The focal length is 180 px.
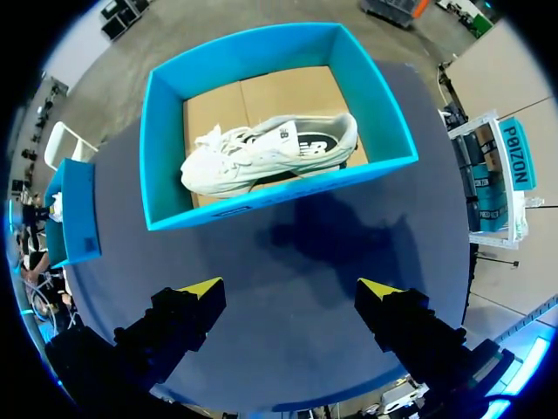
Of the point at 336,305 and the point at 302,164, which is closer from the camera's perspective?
the point at 302,164

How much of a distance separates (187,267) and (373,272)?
0.384 m

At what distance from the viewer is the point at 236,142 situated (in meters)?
0.239

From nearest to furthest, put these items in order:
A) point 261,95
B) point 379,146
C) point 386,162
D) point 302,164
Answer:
point 386,162 < point 302,164 < point 379,146 < point 261,95

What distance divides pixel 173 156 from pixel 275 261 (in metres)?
0.273

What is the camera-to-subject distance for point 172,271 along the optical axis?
1.068ft

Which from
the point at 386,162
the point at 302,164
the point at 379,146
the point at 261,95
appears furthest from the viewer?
the point at 261,95

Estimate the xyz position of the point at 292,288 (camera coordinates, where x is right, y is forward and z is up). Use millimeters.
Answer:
(3, 331, -141)

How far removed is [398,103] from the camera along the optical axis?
0.337 meters

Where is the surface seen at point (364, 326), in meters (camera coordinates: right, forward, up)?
(0.164, 0.335, -0.251)

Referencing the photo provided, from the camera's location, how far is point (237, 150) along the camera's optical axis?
0.785ft

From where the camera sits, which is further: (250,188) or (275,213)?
(275,213)

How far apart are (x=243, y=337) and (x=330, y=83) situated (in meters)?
0.595

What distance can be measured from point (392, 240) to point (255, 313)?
0.318m

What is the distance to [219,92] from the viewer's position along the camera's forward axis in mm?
320

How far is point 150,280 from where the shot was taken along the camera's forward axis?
32.4 centimetres

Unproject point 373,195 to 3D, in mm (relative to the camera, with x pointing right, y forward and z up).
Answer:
(162, 334, 37)

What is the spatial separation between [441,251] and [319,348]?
37.7 cm

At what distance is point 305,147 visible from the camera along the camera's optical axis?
0.285 m

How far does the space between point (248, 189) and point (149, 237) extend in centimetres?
27.0

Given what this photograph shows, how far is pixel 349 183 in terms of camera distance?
11.69 inches

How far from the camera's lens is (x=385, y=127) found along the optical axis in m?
0.236

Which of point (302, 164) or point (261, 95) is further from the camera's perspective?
point (261, 95)
